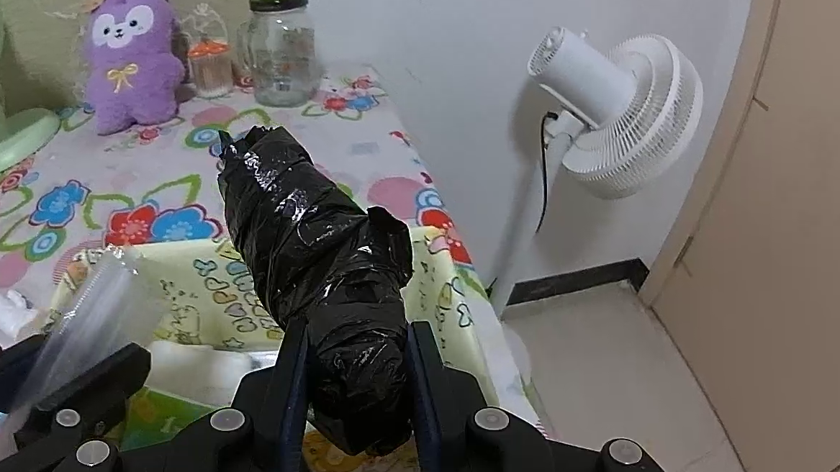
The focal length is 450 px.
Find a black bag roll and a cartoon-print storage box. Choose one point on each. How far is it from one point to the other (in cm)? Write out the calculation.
Black bag roll: pixel (326, 262), depth ≈ 12.4 cm
Cartoon-print storage box: pixel (206, 281), depth ≈ 21.9 cm
Gap across the image ≈ 7.1 cm
Depth gap = 21.9 − 12.4 = 9.5 cm
Total distance = √(gap across the image² + depth gap²) = √(7.1² + 9.5²) = 11.9 cm
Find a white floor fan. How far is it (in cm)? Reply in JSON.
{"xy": [626, 109], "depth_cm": 56.0}
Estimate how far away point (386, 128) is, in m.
0.505
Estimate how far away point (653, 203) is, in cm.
101.2
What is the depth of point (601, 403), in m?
0.962
